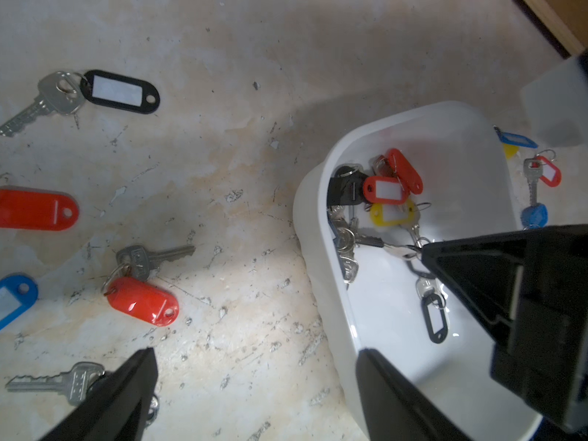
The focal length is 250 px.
Should the black-tagged key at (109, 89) be slid right or left to be centred horizontally, assuming the camera doesn't move?
Right

Does the width of the black-tagged key exceed 4.2 centimeters?
No

